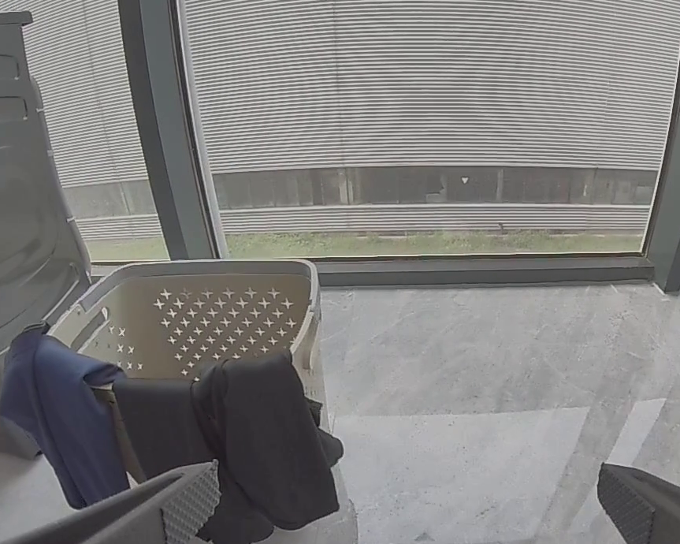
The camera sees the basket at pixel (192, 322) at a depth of 728mm.
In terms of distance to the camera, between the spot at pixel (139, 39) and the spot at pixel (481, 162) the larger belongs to the spot at pixel (481, 162).
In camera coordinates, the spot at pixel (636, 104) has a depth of 937mm.
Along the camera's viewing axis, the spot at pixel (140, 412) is 467mm out.
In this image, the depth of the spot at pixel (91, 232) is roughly 1372mm.
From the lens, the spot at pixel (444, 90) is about 1015mm away.
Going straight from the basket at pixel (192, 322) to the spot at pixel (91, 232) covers 927mm.
